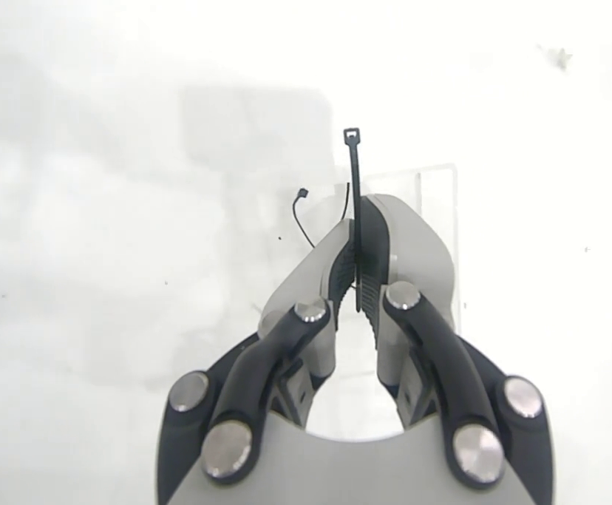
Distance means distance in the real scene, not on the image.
A straight line from the spot at (483, 408) to the spot at (410, 167) would be 12.3cm long.
The z-distance from the camera to the spot at (411, 382) is 8.0cm.
When the spot at (247, 166) and the spot at (483, 408) are compared by camera distance, the farther is the spot at (247, 166).
